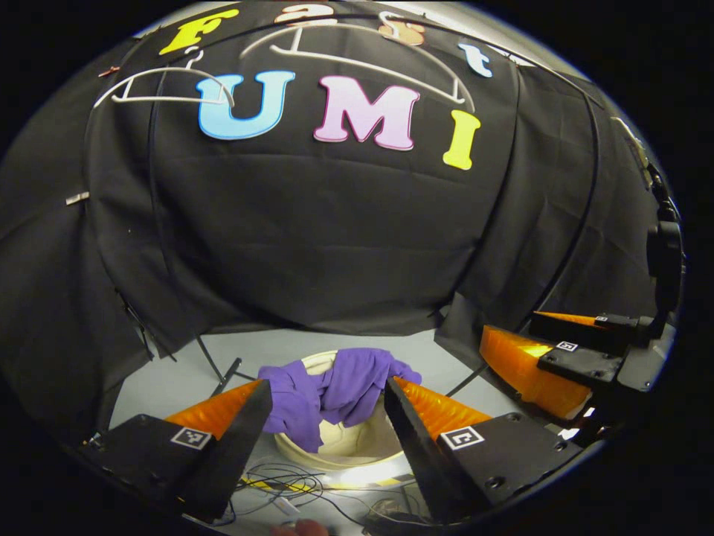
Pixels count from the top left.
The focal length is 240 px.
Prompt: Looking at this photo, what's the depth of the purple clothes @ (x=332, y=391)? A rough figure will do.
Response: 59 centimetres

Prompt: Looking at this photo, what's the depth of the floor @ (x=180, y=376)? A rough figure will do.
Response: 83 centimetres

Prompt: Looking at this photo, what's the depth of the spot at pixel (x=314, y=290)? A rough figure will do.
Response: 99 centimetres

